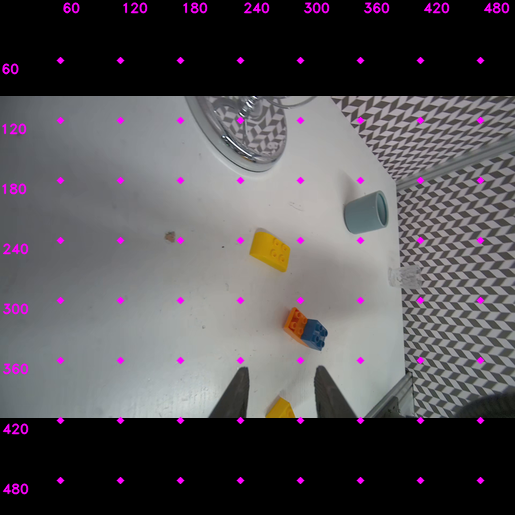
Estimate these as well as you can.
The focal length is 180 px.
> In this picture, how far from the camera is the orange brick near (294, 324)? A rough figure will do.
0.27m
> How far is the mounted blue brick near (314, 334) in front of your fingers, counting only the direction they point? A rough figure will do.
0.14m
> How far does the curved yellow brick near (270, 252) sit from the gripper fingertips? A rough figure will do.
0.17m
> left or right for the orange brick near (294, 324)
right
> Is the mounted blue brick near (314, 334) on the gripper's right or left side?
right
